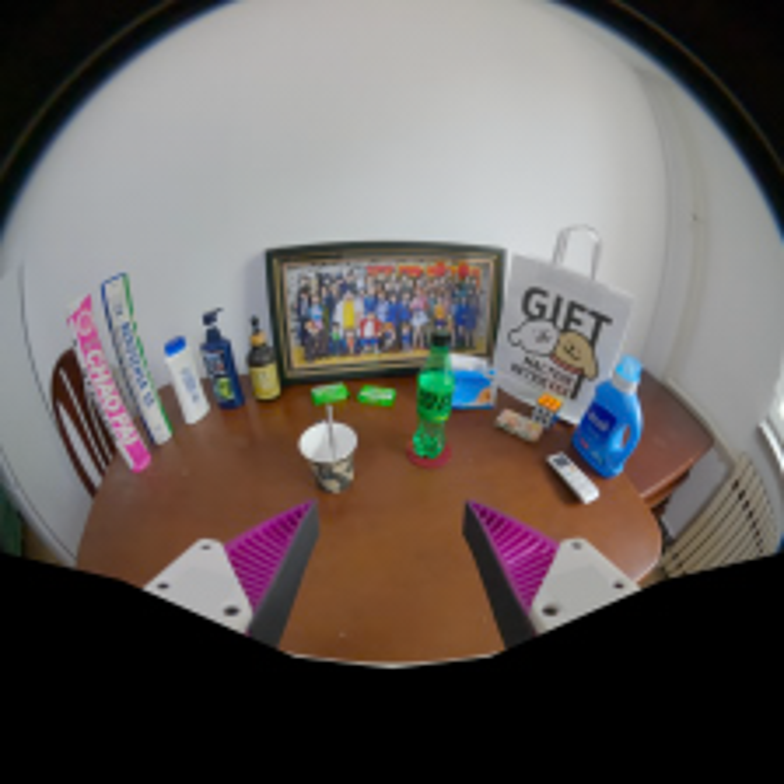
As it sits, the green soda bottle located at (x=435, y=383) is 8.7 inches tall.
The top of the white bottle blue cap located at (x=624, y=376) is 9.2 inches above the table.
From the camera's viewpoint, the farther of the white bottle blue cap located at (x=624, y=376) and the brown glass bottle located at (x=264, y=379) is the brown glass bottle.
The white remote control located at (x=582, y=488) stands 0.8 inches high.
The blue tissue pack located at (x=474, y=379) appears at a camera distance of 27.4 inches.
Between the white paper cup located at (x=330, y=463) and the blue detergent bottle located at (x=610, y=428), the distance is 20.9 inches.
